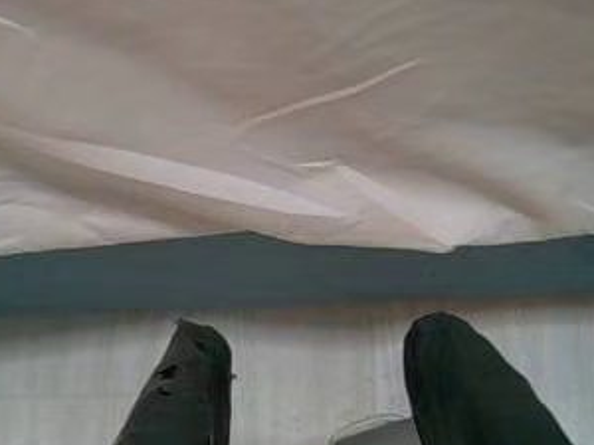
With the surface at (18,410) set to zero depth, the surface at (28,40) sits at -0.313 meters.
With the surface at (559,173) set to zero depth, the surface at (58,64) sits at -0.048 meters.
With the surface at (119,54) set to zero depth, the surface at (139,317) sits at 0.326 meters.
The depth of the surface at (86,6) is 0.238 meters.
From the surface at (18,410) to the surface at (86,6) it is 0.405 meters.
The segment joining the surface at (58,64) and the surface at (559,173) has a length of 0.182 meters.
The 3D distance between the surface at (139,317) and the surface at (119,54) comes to 0.353 meters.
